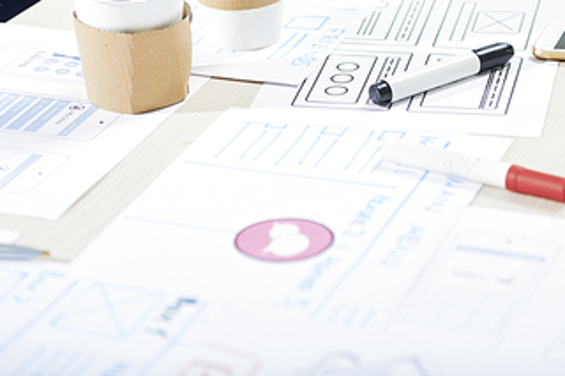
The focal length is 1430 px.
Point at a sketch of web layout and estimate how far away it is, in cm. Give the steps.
Location: (292, 219)
Opposite edges: (76, 262), (472, 198)
Size in pixels = sqrt((472 - 76)**2 + (262 - 198)**2) = 401 px
Real size ~ 22.8 cm
Distance from the camera = focal length * real size / size in pixels = 1430 * 22.8 / 401 = 81.3 cm
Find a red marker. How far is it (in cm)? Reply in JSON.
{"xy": [479, 170], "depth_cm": 83.9}
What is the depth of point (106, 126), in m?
0.901
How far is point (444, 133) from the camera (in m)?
0.890
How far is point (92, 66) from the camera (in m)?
0.901
